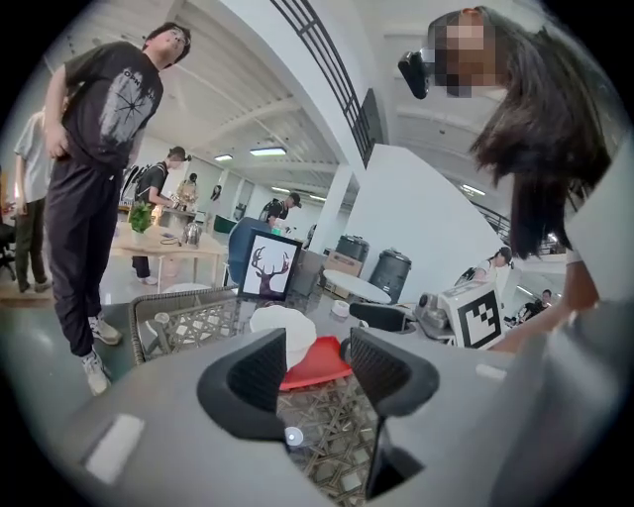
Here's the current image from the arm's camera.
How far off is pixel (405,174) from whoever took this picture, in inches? ~108.7 in
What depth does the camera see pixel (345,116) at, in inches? ~79.8 in
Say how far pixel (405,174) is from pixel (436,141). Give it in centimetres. ~291.0 cm
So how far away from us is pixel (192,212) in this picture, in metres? ~2.547 m
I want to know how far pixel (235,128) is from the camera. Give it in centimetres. ~241.8 cm
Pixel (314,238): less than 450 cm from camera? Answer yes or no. yes
